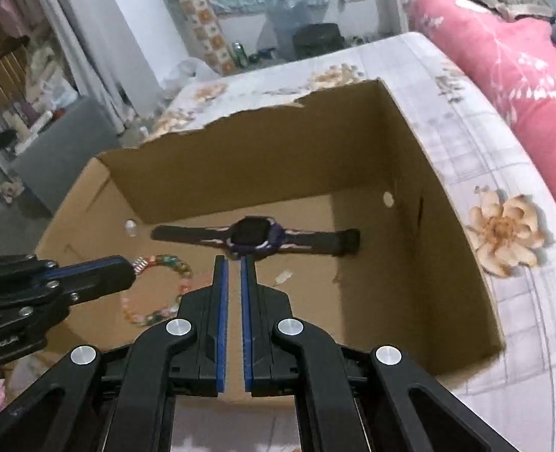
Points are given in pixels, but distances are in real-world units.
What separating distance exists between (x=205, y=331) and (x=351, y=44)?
2015mm

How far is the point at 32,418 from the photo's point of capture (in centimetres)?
4.2

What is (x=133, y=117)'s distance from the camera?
179.7cm

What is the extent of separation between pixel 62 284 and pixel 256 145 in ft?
0.663

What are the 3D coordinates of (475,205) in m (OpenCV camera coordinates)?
(0.183, -0.013, 0.246)

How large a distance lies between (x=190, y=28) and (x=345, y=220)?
2041 millimetres

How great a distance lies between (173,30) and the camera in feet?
5.632

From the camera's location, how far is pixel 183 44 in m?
1.840

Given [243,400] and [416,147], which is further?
[243,400]

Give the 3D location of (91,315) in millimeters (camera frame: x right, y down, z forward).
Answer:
(-173, 91, 250)

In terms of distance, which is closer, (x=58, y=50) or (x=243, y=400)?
(x=243, y=400)

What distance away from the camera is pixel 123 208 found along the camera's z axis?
0.325 meters

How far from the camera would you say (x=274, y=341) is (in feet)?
0.259

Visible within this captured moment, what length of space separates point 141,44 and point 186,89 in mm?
1200

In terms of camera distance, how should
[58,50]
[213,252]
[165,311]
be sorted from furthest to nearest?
[58,50] > [213,252] > [165,311]

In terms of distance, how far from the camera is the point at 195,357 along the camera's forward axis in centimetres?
7.2

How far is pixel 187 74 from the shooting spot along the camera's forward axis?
5.489 ft

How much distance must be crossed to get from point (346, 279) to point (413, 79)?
1.121 ft

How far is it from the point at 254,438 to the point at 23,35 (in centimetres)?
263.7

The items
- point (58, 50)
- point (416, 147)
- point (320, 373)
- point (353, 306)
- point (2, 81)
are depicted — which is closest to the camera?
point (320, 373)

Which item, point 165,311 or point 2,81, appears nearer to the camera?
point 165,311

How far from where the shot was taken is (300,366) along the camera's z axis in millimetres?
70

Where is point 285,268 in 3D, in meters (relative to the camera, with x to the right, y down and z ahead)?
(0.007, 0.037, 0.273)
